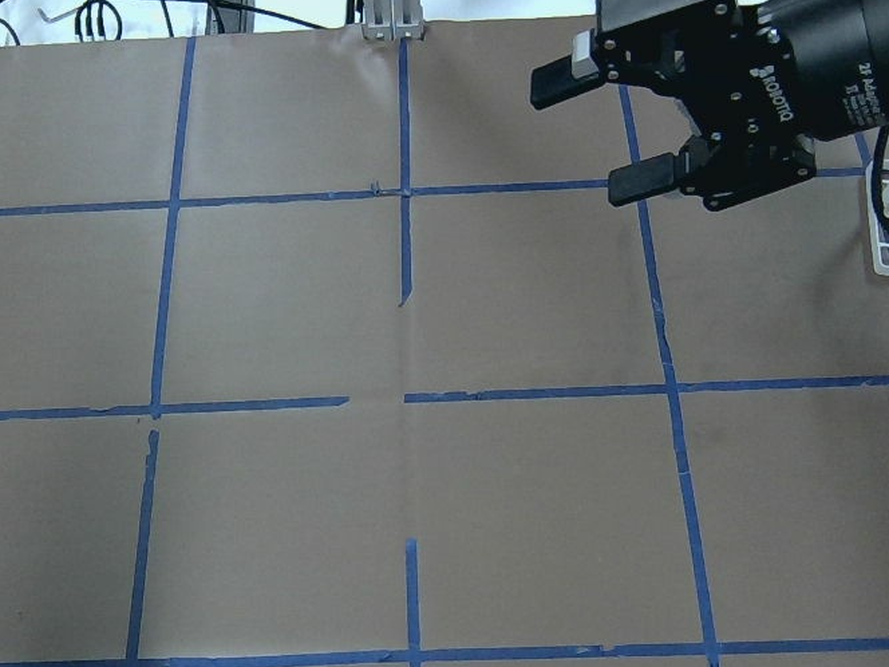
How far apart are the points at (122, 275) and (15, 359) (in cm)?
13.5
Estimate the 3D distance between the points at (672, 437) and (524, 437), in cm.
13.5
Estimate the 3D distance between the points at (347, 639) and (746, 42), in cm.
55.8
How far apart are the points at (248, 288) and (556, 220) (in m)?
0.321
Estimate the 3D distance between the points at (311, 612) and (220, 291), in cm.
34.1
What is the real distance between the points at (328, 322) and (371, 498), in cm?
19.0
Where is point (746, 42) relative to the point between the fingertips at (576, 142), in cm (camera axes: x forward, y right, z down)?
-8.9, 5.7, -1.8
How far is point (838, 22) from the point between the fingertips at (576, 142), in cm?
14.2
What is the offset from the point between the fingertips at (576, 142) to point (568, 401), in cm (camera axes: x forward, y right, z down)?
37.1, 6.7, 13.3
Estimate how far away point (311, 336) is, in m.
0.914
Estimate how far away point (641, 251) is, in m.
0.939
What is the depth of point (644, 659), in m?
0.771
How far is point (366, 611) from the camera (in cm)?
80.1
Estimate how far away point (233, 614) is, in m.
0.805
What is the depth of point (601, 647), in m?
0.777
